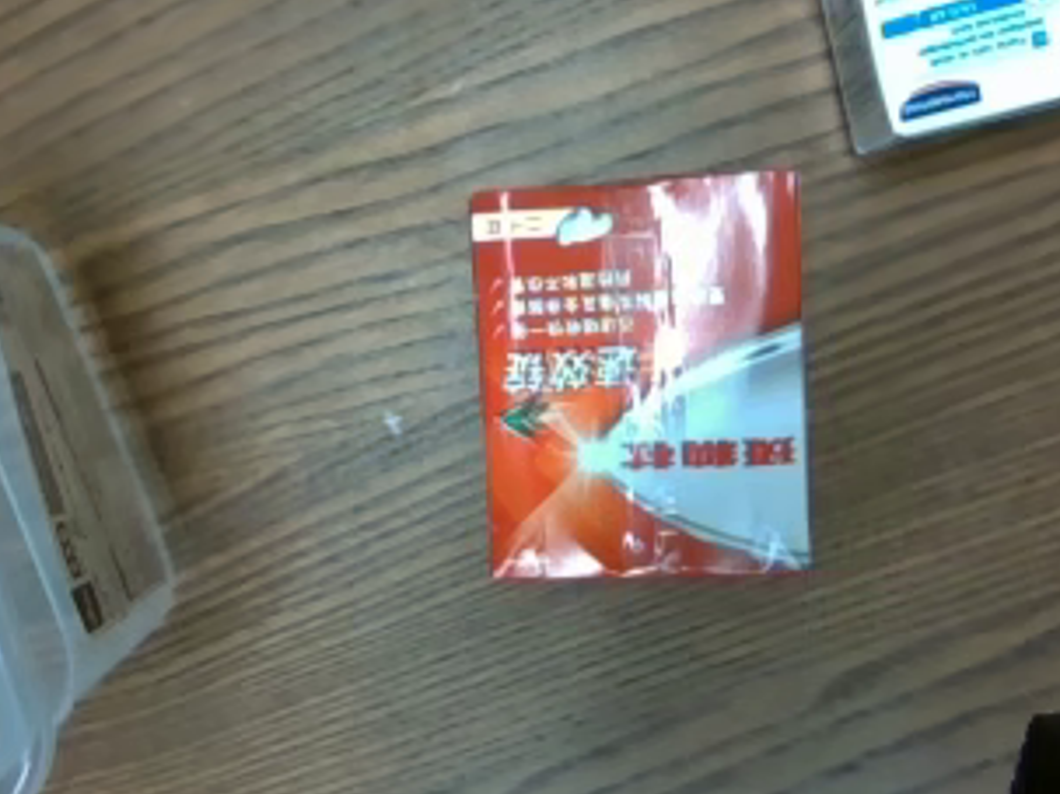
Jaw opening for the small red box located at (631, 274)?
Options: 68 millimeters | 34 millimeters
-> 68 millimeters
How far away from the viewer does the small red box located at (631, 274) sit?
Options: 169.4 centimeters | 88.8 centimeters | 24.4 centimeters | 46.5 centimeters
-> 24.4 centimeters
